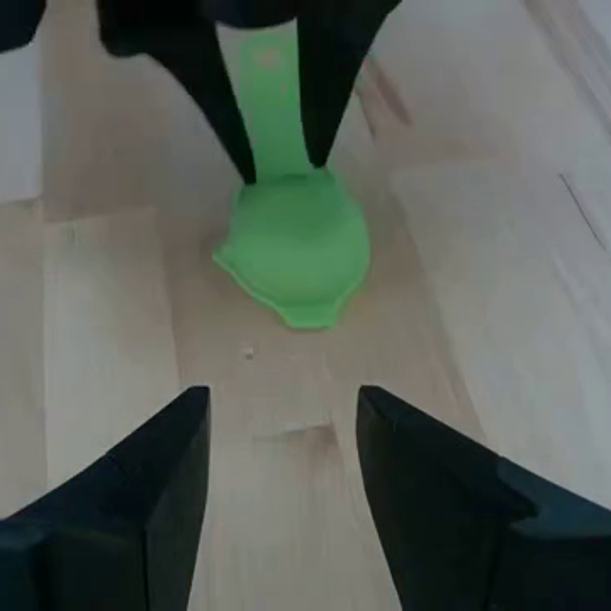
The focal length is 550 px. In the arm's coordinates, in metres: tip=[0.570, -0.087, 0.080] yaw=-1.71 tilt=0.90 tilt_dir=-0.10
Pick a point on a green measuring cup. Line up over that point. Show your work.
Green measuring cup: pixel (294, 246)
Where the gripper would land: (276, 494)
Offset right in the image ≈ 0.009 m
Offset up in the image ≈ 0.074 m
Image right, in the arm's axes = (cos(yaw), sin(yaw)) = (cos(-1.71), sin(-1.71)) = (-0.139, -0.990)
Image up, in the arm's axes = (-sin(yaw), cos(yaw)) = (0.990, -0.139)
Move = offset right * image right + offset up * image up = 0.009 * (-0.139, -0.990) + 0.074 * (0.990, -0.139) = (0.072, -0.019) m
Goal = tip + move = (0.570, -0.087) + (0.072, -0.019) = (0.642, -0.106) m
Distance to move = sqrt(0.072^2 + (-0.019)^2) = 0.074 m
Already lined up (within 0.02 m)? 0.074 >= 0.02, so no
